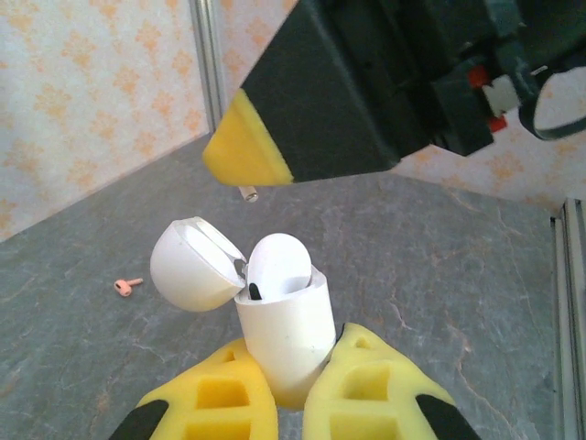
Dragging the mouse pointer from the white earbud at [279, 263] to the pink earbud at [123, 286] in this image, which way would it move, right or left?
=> left
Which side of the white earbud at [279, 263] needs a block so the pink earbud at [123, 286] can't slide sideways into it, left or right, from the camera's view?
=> left
